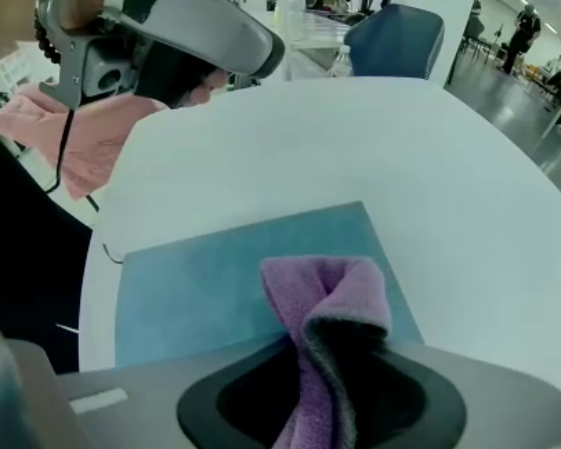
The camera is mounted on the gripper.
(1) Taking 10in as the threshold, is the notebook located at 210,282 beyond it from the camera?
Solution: no
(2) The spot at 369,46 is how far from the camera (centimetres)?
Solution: 59.6cm.
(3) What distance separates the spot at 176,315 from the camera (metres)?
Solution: The spot at 176,315 sits about 0.140m away.
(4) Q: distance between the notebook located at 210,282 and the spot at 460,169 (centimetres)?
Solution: Somewhere around 28.8cm.
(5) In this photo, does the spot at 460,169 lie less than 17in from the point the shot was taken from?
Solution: yes
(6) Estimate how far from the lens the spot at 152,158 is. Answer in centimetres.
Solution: The spot at 152,158 sits about 25.9cm away.
